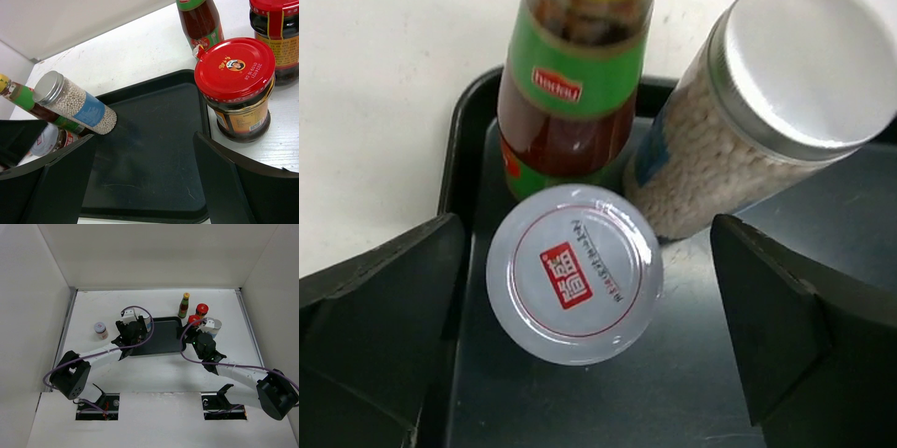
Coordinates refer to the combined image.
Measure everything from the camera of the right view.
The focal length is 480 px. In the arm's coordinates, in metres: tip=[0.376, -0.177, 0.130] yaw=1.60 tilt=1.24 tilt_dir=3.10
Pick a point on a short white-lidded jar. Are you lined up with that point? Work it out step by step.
Short white-lidded jar: pixel (574, 273)
Where the gripper would land if lowered vertically: (576, 239)
Gap right in the picture ≈ 0.000 m
Gap up in the picture ≈ -0.012 m
Picture right, in the arm's axes = (cos(yaw), sin(yaw)) = (cos(1.60), sin(1.60)) = (-0.029, 1.000)
Picture up, in the arm's axes = (-sin(yaw), cos(yaw)) = (-1.000, -0.029)
Move = gap right × picture right + gap up × picture up = 0.000 × (-0.029, 1.000) + (-0.012) × (-1.000, -0.029) = (0.012, 0.000) m
Goal = tip + move = (0.376, -0.177) + (0.012, 0.000) = (0.388, -0.177) m
Distance to move = √(0.012² + 0.000²) = 0.012 m
Lined up (within 0.02 m)? 0.012 < 0.02, so yes
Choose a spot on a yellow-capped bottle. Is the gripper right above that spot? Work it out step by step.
Yellow-capped bottle: pixel (585, 31)
Where the gripper would land if lowered vertically: (576, 239)
Gap right in the picture ≈ -0.009 m
Gap up in the picture ≈ 0.034 m
Picture right, in the arm's axes = (cos(yaw), sin(yaw)) = (cos(1.60), sin(1.60)) = (-0.029, 1.000)
Picture up, in the arm's axes = (-sin(yaw), cos(yaw)) = (-1.000, -0.029)
Move = gap right × picture right + gap up × picture up = -0.009 × (-0.029, 1.000) + 0.034 × (-1.000, -0.029) = (-0.034, -0.010) m
Goal = tip + move = (0.376, -0.177) + (-0.034, -0.010) = (0.342, -0.187) m
Distance to move = √((-0.034)² + (-0.010)²) = 0.035 m
Lined up (within 0.02 m)? 0.035 ≥ 0.02, so no
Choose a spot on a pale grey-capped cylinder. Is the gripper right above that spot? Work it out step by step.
Pale grey-capped cylinder: pixel (782, 105)
Where the gripper would land if lowered vertically: (576, 239)
Gap right in the picture ≈ 0.049 m
Gap up in the picture ≈ 0.028 m
Picture right, in the arm's axes = (cos(yaw), sin(yaw)) = (cos(1.60), sin(1.60)) = (-0.029, 1.000)
Picture up, in the arm's axes = (-sin(yaw), cos(yaw)) = (-1.000, -0.029)
Move = gap right × picture right + gap up × picture up = 0.049 × (-0.029, 1.000) + 0.028 × (-1.000, -0.029) = (-0.029, 0.048) m
Goal = tip + move = (0.376, -0.177) + (-0.029, 0.048) = (0.347, -0.129) m
Distance to move = √((-0.029)² + 0.048²) = 0.056 m
Lined up (within 0.02 m)? 0.056 ≥ 0.02, so no
